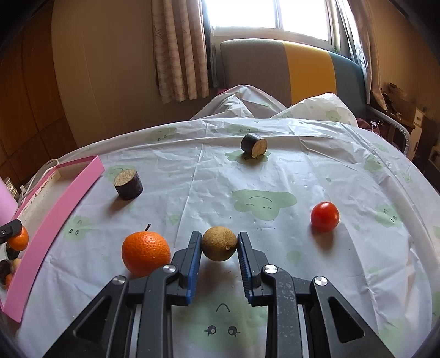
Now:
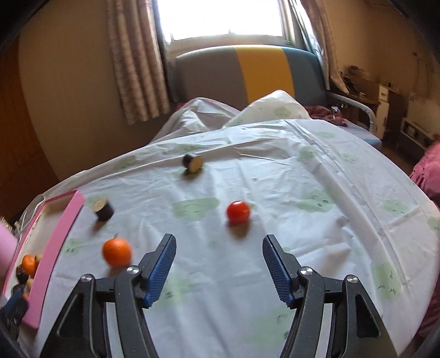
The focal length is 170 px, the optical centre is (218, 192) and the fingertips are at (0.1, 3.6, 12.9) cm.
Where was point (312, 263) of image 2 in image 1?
[397, 286]
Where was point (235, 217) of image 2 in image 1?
[324, 222]
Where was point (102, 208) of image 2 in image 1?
[127, 183]
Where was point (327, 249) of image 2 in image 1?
[406, 271]
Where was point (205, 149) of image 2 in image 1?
[265, 134]
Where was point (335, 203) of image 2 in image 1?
[402, 221]
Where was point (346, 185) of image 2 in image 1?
[410, 204]
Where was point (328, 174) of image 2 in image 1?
[397, 188]
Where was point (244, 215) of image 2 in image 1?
[334, 221]
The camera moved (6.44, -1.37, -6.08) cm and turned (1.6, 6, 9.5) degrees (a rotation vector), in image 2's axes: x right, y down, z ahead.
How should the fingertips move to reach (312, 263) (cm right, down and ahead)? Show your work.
In image 1: (397, 286)
Lens distortion: too large to triangulate
Depth by eye ≈ 13.7 cm
Right of the camera ≈ 9.2 cm
Down from the camera ≈ 7.0 cm
Offset = (right, down, depth) - fingertips = (9.2, 7.0, 13.7) - (0.1, 3.6, 12.9) = (9.1, 3.4, 0.8) cm
Between the fingers? no
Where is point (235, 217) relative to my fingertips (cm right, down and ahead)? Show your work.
In image 1: (324, 222)
Lens distortion: too large to triangulate
Depth by eye ≈ 19.6 cm
Right of the camera = (x - centre x) · depth / focal length = (235 - 218) · 19.6 / 170 = 2.0 cm
Down from the camera = (y - centre y) · depth / focal length = (217 - 192) · 19.6 / 170 = 2.9 cm
Offset = (right, down, depth) - fingertips = (2.0, 2.9, 19.6) - (0.1, 3.6, 12.9) = (1.9, -0.7, 6.7) cm
Between the fingers? no
